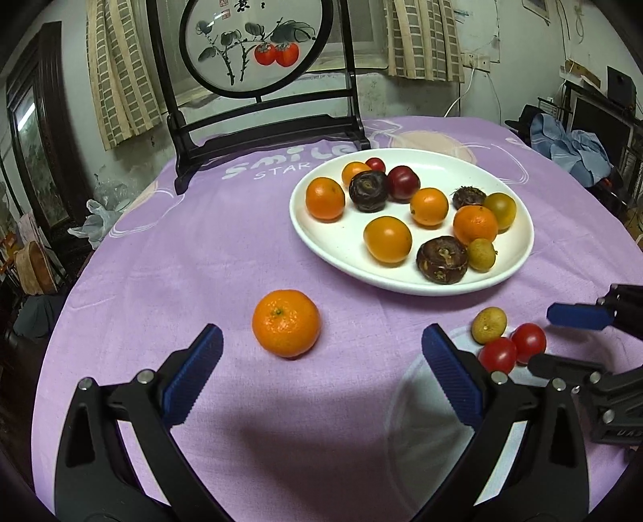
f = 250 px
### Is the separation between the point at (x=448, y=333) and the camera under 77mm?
No.

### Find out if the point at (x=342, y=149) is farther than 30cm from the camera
Yes.

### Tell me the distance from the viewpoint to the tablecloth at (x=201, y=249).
The depth is 25.2cm.

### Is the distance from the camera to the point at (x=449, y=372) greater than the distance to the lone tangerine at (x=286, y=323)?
No.

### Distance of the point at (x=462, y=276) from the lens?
I'd estimate 16.7cm.

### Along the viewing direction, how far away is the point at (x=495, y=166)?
It's 31.7cm away.

